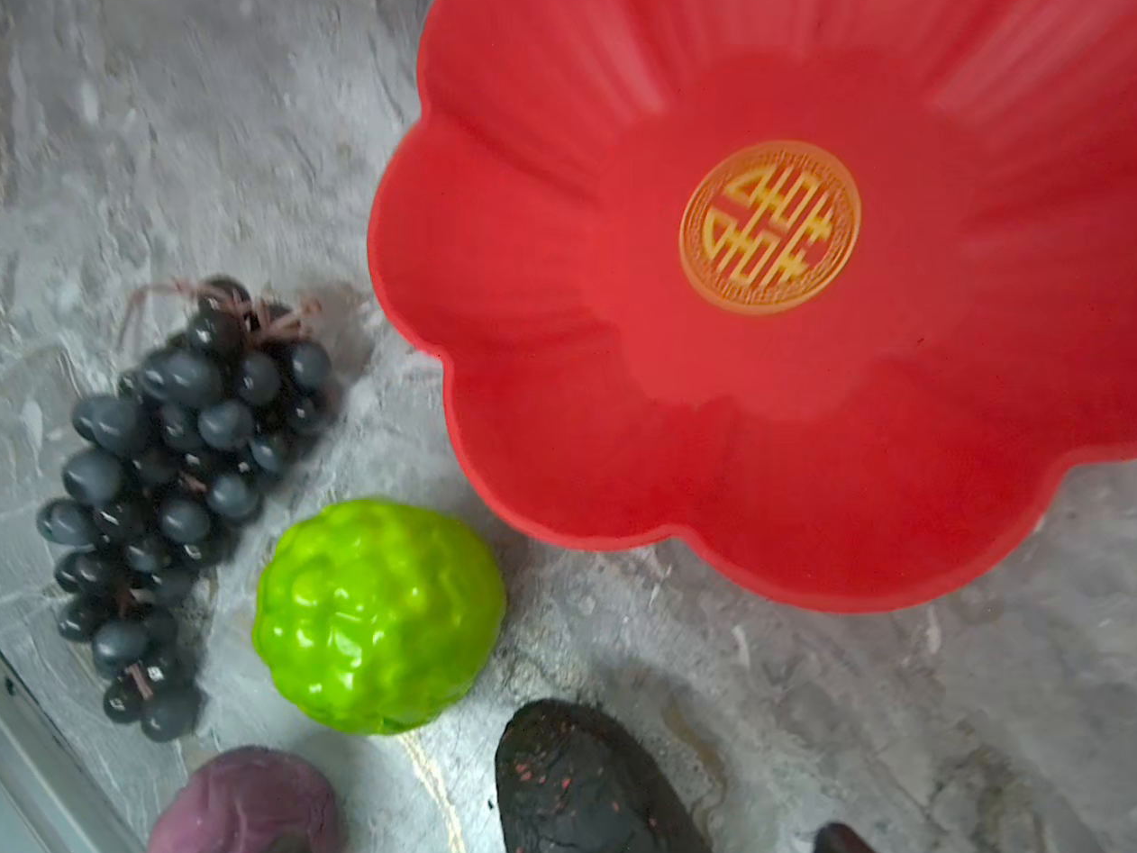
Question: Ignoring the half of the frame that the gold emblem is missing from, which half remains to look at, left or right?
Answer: right

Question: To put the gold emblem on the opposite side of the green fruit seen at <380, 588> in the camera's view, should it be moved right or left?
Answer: left

